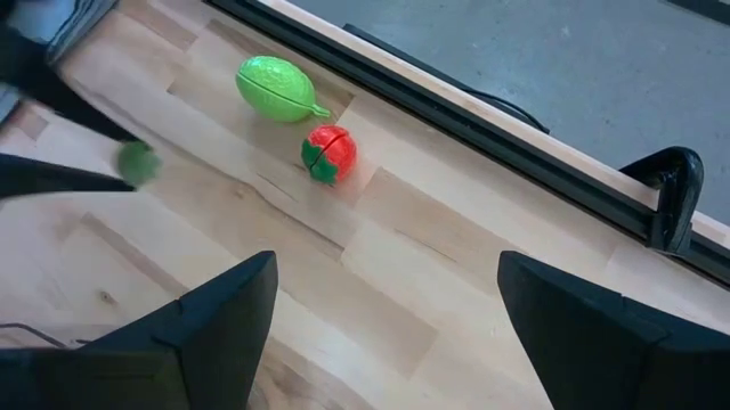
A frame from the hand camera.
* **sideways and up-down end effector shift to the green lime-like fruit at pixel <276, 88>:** 0.080 m to the left and 0.038 m up
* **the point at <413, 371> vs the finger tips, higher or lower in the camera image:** lower
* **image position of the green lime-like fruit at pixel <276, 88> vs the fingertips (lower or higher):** higher
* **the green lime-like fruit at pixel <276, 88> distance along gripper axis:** 0.215 m
